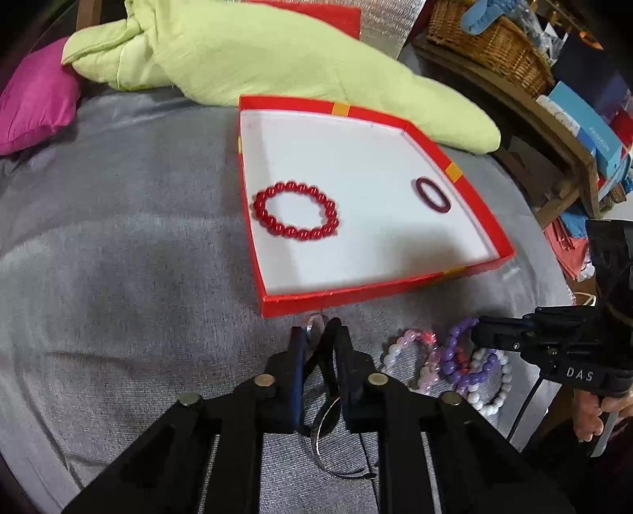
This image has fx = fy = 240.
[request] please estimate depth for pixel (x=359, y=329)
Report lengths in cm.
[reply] 15.4
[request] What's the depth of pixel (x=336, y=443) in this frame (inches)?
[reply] 4.5
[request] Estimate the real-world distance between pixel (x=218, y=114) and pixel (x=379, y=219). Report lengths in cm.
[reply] 25.7
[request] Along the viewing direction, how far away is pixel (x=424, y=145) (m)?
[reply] 0.306
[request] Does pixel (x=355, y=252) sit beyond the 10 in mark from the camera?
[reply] no
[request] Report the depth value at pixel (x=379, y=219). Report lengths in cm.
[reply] 20.5
